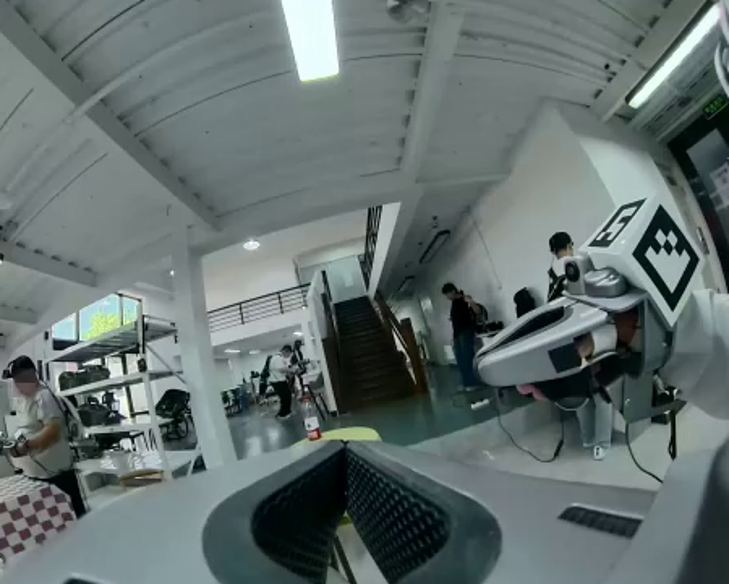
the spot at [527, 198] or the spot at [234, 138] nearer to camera The spot at [234, 138].
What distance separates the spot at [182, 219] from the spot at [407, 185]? 2.28m.
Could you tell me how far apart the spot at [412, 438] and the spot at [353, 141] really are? 2.69m.
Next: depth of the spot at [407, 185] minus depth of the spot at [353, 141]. 0.47m.
